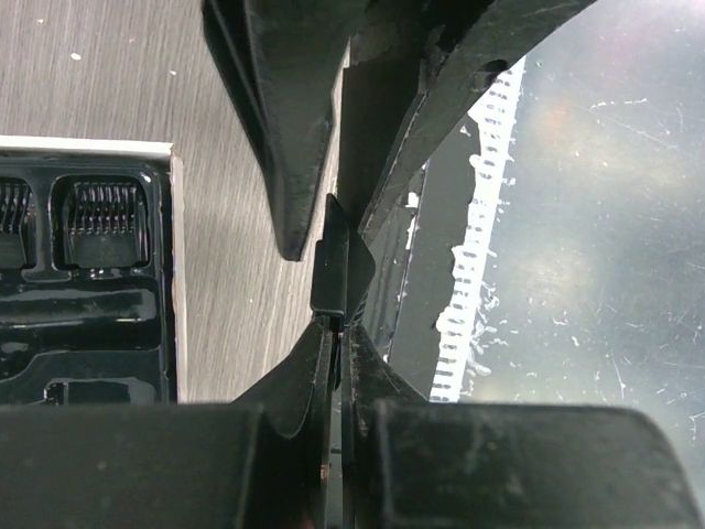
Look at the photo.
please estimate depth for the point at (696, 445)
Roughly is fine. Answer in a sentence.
The point at (696, 445) sits about 18 inches away.
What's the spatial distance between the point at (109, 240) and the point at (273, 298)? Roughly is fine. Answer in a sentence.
It's about 5 inches.
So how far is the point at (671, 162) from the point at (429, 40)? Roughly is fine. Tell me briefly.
Somewhere around 17 inches.
